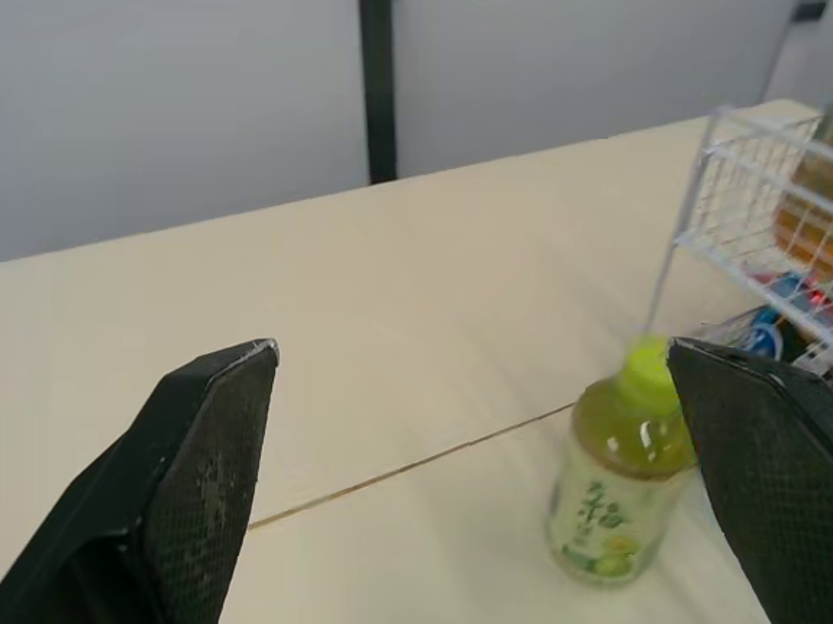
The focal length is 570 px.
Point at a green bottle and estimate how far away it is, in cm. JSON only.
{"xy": [630, 459], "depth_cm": 24.8}
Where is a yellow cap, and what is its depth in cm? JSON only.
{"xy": [646, 380], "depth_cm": 24.0}
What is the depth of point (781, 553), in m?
0.071
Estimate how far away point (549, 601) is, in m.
0.317
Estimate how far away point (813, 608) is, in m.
0.065
